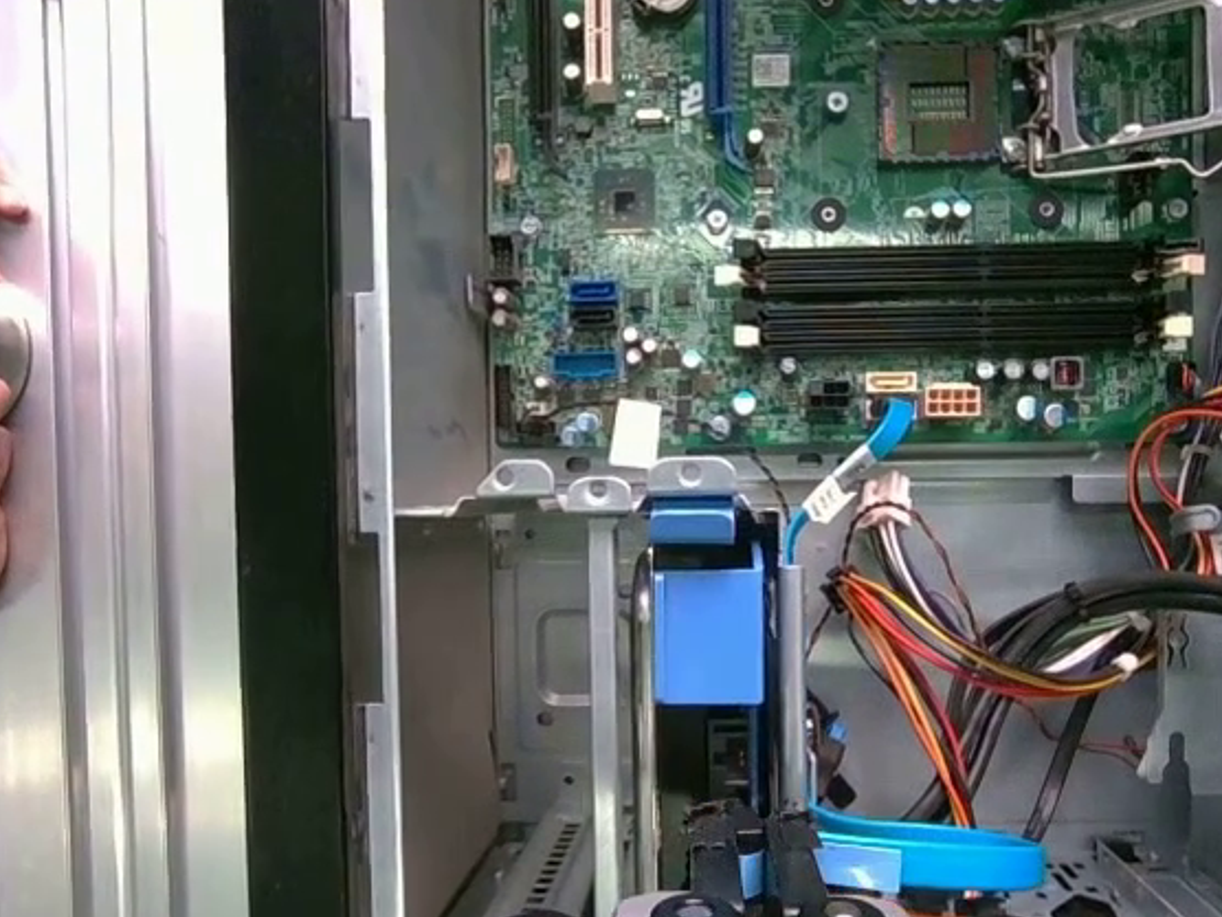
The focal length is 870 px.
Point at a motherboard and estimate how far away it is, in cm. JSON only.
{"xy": [776, 221], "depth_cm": 30.6}
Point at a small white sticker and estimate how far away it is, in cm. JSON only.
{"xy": [634, 447], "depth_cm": 25.2}
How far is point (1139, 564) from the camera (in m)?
0.313
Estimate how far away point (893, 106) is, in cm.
30.2
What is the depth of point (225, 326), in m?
0.335
